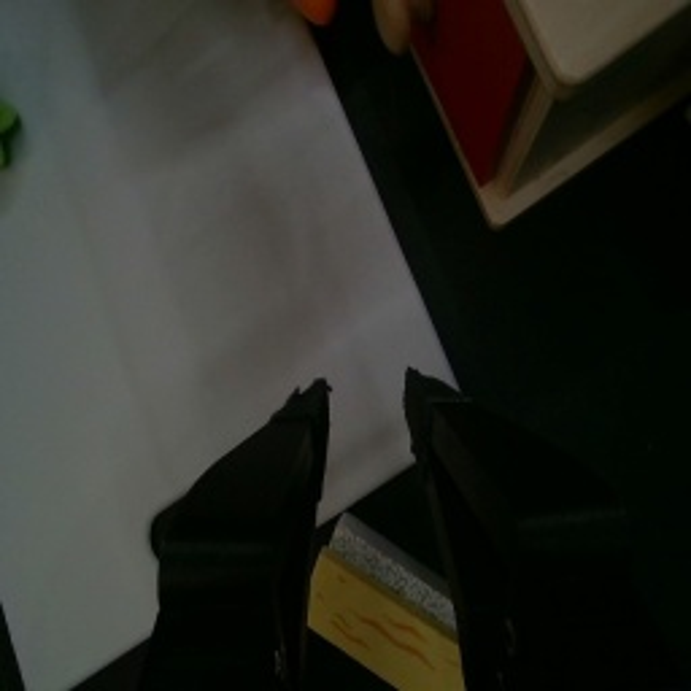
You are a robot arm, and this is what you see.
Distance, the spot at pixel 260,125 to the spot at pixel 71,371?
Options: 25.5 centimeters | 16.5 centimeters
16.5 centimeters
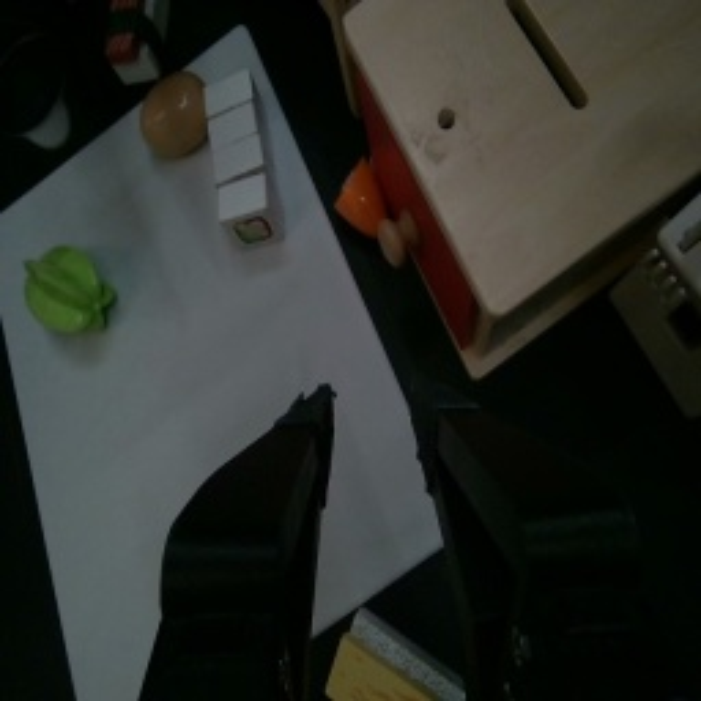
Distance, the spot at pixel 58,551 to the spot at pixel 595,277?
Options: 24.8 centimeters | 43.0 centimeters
43.0 centimeters
